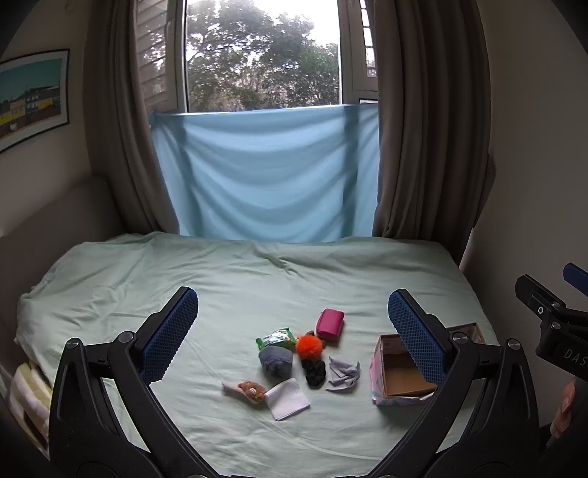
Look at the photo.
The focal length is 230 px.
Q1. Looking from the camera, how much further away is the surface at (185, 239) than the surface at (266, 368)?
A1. 61.4 centimetres

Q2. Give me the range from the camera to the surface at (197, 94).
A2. 102.0 centimetres

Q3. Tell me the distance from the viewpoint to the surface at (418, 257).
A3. 85.9 centimetres

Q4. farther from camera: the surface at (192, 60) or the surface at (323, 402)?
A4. the surface at (192, 60)

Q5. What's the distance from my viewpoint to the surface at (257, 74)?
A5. 95.9 centimetres

